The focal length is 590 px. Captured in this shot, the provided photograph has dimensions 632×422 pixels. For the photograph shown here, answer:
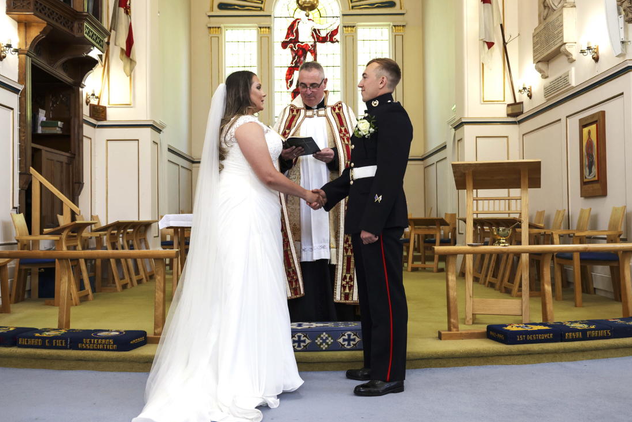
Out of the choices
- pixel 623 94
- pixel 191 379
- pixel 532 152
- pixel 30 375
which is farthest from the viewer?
pixel 532 152

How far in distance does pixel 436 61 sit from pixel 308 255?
8259mm

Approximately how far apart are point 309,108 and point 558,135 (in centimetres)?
442

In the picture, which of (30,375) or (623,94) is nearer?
(30,375)

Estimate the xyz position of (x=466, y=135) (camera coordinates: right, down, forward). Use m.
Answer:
(2.16, -1.08, 8.55)

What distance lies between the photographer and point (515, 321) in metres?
4.66

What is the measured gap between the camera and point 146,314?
5.04m

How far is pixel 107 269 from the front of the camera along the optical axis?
25.5ft

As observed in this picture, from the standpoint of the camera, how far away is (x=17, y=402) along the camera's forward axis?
2.85m

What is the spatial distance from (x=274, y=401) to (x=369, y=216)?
3.20ft

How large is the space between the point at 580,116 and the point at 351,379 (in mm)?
4916

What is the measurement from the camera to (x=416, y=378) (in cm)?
327

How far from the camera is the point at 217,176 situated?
3060 millimetres

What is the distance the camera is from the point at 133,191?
880 centimetres

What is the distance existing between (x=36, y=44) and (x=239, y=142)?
461 centimetres

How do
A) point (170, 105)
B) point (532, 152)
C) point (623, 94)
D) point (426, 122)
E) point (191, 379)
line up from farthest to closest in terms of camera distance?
point (426, 122), point (170, 105), point (532, 152), point (623, 94), point (191, 379)

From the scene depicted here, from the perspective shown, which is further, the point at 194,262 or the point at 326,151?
the point at 326,151

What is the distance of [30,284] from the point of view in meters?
6.29

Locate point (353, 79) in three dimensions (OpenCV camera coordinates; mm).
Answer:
(809, -2801, 12731)

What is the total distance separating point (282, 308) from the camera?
2972 millimetres

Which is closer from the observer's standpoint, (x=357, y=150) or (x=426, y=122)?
(x=357, y=150)

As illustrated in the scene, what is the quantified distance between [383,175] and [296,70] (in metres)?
10.2

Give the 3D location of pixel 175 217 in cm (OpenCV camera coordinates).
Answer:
(-137, 6, 575)
